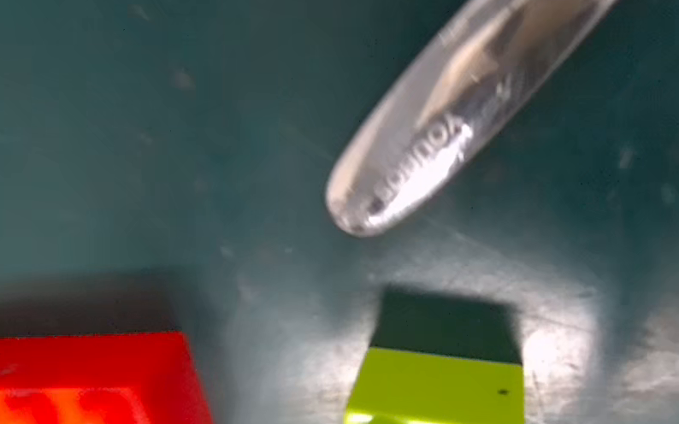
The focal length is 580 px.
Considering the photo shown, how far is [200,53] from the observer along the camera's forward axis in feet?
0.336

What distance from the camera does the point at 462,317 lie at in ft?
0.346

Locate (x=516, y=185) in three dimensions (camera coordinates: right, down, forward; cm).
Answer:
(3.0, -0.4, 9.5)

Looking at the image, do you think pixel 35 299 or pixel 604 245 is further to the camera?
pixel 35 299

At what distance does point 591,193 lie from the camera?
0.092 meters

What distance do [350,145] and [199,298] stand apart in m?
0.045

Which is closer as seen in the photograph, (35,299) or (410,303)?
(410,303)

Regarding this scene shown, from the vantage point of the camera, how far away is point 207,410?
12.7 centimetres

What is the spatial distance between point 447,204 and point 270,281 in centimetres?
3.7

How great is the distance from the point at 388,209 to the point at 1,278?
0.086 m

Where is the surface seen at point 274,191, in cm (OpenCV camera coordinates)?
(-1.1, -0.3, 10.7)

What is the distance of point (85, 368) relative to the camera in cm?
11.6

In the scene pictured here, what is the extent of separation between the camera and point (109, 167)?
0.374 ft

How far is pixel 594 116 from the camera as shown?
0.292 ft

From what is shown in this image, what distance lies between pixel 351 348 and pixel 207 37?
58 mm

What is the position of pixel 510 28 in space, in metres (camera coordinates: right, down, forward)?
(0.026, -0.024, 0.087)

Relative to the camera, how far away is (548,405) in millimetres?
107

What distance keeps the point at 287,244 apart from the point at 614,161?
58 mm

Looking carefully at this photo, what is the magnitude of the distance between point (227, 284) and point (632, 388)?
8.1 centimetres

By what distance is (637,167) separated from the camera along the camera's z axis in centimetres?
8.9

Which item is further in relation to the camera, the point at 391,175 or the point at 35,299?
the point at 35,299
